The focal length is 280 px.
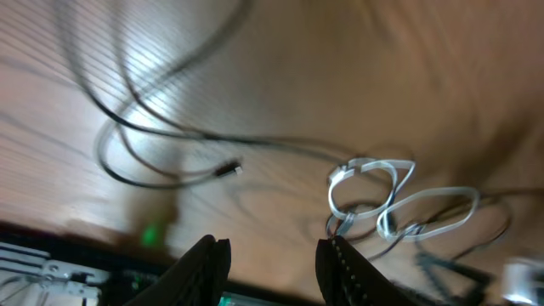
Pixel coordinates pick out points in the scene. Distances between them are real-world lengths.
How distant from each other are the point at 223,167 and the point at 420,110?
8.53 inches

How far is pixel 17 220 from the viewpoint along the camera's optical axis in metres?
0.301

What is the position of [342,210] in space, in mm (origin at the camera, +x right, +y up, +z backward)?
(91, -76, -367)

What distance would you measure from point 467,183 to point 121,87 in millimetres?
426

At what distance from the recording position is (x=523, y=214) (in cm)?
43.8

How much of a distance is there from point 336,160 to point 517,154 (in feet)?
0.802

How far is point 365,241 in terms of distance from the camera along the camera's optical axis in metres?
0.420

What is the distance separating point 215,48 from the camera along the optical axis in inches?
8.78

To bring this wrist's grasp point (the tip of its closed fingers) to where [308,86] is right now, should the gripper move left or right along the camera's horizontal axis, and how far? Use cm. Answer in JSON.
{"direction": "right", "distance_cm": 3.2}

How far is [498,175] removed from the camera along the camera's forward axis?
0.370 meters

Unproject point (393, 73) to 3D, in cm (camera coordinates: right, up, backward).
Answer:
(11.2, 7.5, -25.8)

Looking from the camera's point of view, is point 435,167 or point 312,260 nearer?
point 435,167

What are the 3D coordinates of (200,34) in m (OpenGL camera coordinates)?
(-0.058, 0.093, -0.215)

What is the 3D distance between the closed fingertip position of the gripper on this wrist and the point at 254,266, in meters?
0.352

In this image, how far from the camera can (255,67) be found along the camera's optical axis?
0.237 m

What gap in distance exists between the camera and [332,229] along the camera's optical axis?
15.31 inches

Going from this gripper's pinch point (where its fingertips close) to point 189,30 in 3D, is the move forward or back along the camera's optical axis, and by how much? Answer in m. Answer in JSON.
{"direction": "forward", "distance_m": 0.117}

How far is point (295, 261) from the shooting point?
425mm

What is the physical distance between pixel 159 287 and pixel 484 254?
24.43 inches

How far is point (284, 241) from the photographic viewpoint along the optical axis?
0.391 m

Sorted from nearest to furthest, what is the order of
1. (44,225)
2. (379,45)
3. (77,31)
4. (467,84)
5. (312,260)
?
(77,31)
(379,45)
(467,84)
(44,225)
(312,260)

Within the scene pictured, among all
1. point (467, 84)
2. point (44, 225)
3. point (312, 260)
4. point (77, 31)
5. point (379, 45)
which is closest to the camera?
point (77, 31)

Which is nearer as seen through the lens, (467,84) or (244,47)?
(244,47)

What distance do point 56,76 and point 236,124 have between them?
0.150 metres

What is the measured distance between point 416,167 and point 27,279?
480mm

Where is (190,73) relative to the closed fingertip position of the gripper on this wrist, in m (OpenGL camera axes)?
(-0.069, 0.101, -0.137)

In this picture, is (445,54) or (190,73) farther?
(445,54)
